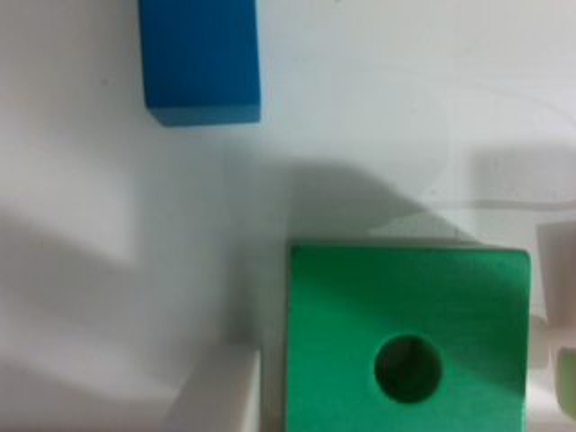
The spot at pixel (445,74) has a depth from the camera of 6.6 inches.
The scene depth at the spot at pixel (296,326) is 5.4 inches.
The picture puts the spot at pixel (186,231) at a depth of 6.5 inches.
The camera sees the spot at pixel (296,71) at a depth of 6.5 inches.
Relative to the camera, the spot at pixel (157,288) sits at a depth of 6.5 inches.
From the lens, the spot at pixel (265,332) is about 6.6 inches away.
